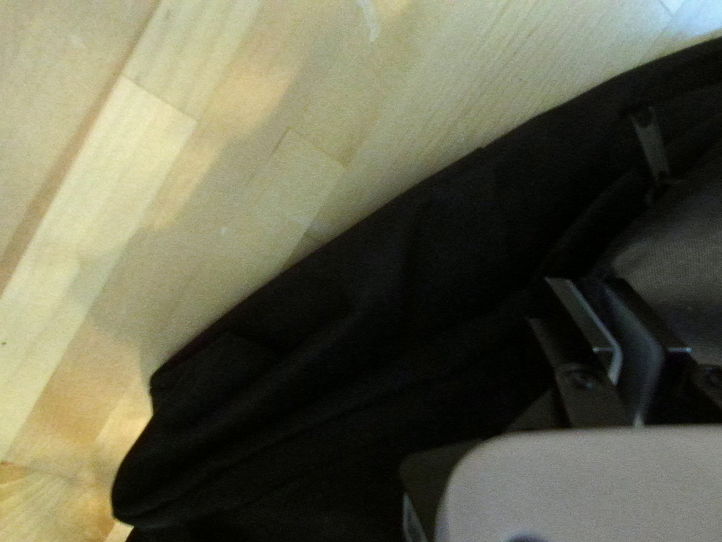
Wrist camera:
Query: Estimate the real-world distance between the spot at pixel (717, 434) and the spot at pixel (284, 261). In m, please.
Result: 0.176 metres.
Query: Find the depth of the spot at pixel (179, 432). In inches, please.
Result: 9.0 inches.
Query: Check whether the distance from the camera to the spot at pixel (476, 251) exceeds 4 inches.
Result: Yes.
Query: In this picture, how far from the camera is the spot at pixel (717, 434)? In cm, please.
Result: 7.9 centimetres.
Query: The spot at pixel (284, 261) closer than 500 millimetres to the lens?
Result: Yes.
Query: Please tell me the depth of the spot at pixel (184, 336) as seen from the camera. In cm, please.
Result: 22.9 centimetres.
